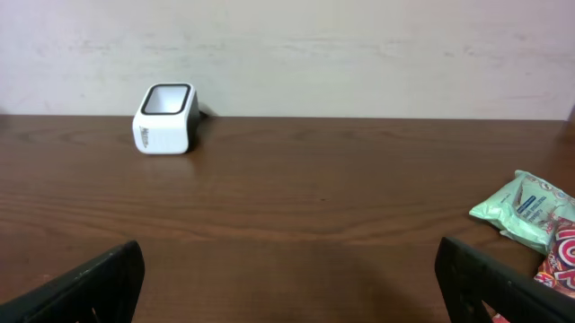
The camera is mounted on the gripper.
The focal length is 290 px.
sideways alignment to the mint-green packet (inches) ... right by 11
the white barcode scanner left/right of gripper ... left
